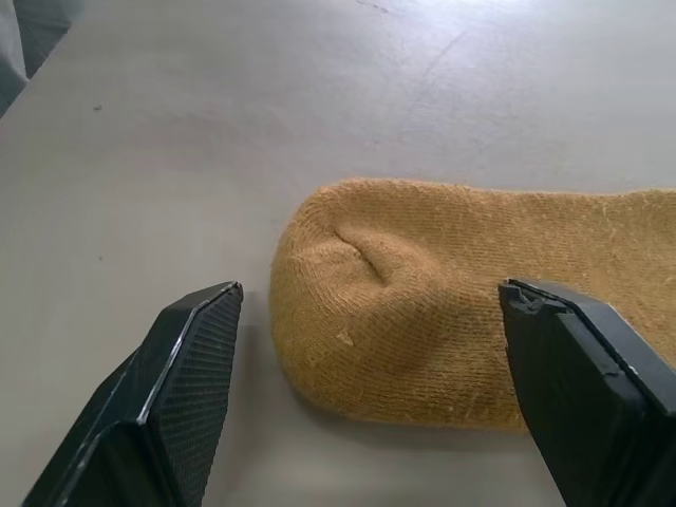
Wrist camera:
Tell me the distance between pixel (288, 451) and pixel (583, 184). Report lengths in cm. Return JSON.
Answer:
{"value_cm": 13.6}
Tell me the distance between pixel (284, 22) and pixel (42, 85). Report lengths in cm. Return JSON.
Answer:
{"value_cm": 11.0}
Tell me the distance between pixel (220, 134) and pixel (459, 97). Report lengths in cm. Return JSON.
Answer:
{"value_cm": 10.2}
